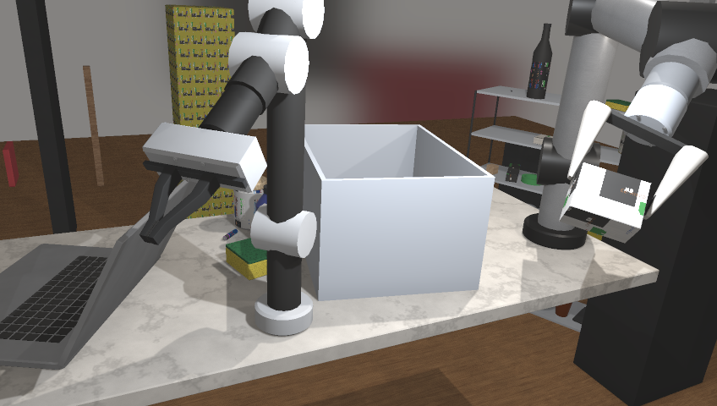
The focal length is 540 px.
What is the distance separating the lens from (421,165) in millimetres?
1264

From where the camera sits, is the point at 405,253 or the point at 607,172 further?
the point at 405,253

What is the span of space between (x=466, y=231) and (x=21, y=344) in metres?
0.71

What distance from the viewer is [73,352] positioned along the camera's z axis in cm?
75.2

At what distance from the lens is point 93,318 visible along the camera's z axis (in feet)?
2.46

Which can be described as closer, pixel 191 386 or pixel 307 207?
pixel 191 386

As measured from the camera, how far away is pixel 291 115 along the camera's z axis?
2.420 ft

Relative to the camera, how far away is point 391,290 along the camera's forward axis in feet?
3.16

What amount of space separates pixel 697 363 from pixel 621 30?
5.537 feet

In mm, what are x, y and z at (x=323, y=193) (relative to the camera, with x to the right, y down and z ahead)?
(-56, -16, 869)

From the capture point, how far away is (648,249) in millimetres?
1819

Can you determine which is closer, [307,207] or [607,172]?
[607,172]

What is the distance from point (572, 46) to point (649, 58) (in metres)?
0.31

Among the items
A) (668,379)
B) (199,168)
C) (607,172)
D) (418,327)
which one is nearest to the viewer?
(199,168)

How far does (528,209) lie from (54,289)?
1.09 m

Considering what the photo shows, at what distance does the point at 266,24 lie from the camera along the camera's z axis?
67.5cm

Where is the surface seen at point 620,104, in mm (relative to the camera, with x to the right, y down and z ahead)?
(1019, -384, 2111)

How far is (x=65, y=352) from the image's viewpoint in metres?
0.72

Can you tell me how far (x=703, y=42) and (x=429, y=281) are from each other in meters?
0.55

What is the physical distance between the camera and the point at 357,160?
1.28 meters

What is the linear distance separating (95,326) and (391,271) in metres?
0.48

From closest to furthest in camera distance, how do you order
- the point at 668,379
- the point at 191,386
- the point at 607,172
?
1. the point at 607,172
2. the point at 191,386
3. the point at 668,379

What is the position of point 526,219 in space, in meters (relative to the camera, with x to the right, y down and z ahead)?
(0.389, 0.038, 1.256)
